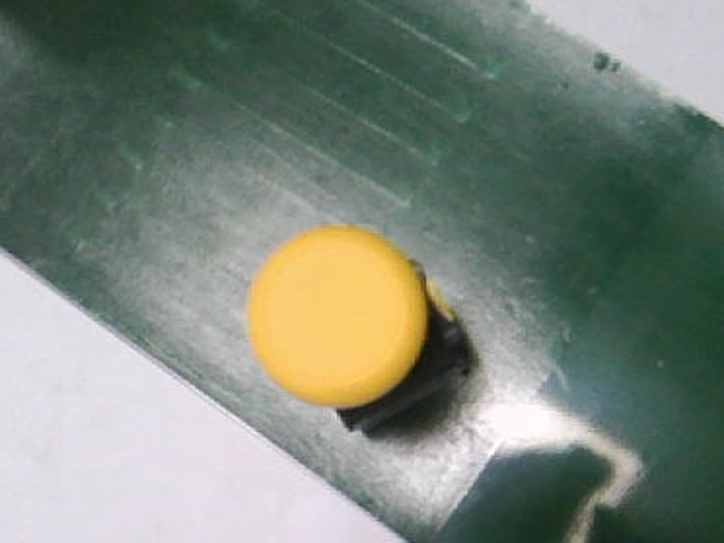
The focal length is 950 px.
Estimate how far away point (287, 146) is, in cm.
25.7
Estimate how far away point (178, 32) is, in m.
0.257
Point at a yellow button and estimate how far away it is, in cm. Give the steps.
Location: (339, 304)
Edge pixels: (275, 253), (402, 380)
Apparent size = sqrt((402 - 275)^2 + (380 - 253)^2) = 180 px
Actual size: about 3.4 cm
Depth = focal length * actual size / apparent size = 950 * 3.4 / 180 = 17.9 cm
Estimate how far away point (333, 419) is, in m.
0.253
